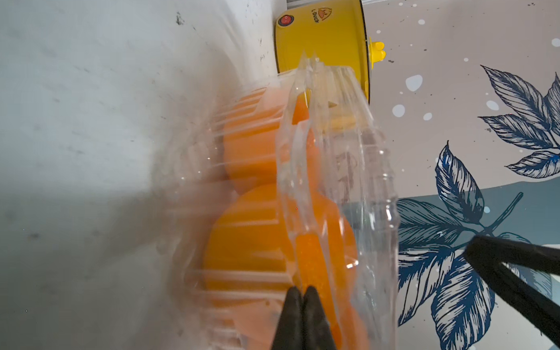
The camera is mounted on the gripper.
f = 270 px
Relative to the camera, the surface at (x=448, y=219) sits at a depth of 17 inches.
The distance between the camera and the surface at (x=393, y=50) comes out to 20 inches.
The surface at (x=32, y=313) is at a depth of 3 inches.
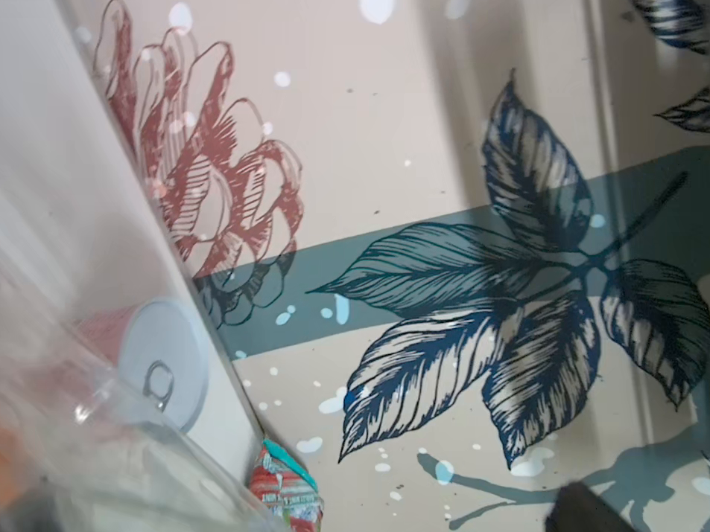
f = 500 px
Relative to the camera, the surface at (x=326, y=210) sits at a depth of 16 inches.
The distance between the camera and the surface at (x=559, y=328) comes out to 17 inches.
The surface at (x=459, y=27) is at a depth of 13 inches.
